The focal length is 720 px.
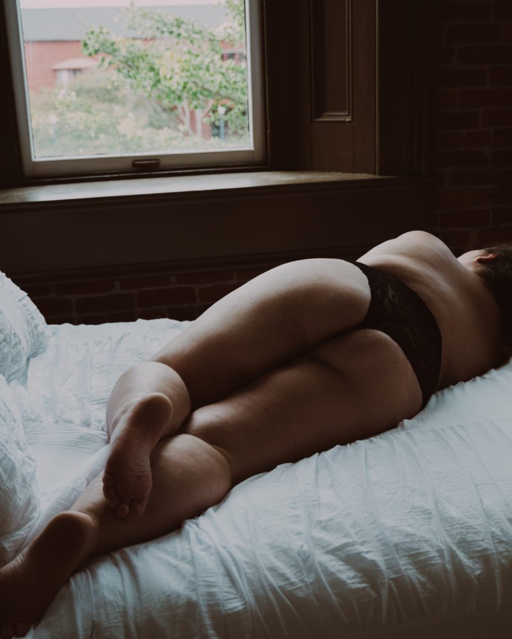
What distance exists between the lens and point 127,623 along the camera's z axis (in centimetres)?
93

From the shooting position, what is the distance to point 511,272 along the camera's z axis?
172 centimetres

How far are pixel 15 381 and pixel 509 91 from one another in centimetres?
226

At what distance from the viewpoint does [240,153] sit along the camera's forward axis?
3107mm

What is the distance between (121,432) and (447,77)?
7.55 feet

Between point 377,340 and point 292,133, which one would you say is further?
point 292,133

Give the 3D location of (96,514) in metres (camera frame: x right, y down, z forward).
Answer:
(-0.23, 0.28, 1.02)

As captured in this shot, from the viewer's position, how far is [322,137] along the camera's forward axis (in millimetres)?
3020

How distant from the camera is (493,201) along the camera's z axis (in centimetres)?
303

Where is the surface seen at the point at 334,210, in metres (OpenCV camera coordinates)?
(0.31, -0.43, 2.84)

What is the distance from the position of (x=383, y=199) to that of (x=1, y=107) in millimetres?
1540

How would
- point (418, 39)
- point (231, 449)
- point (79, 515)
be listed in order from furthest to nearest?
point (418, 39) → point (231, 449) → point (79, 515)

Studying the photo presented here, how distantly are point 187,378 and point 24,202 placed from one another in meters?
1.50

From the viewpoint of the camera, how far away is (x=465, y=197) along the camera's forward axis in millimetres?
3010

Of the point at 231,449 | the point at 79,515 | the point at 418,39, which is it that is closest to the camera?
the point at 79,515

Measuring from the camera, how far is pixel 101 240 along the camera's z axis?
2.70 metres

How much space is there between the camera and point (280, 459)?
4.13ft

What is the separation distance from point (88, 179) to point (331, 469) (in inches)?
83.0

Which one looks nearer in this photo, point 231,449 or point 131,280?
point 231,449

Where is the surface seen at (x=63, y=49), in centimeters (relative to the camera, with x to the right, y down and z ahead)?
(-77, -108, 289)

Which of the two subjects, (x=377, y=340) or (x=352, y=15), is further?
(x=352, y=15)

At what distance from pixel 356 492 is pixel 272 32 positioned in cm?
233

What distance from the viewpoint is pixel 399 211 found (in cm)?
290
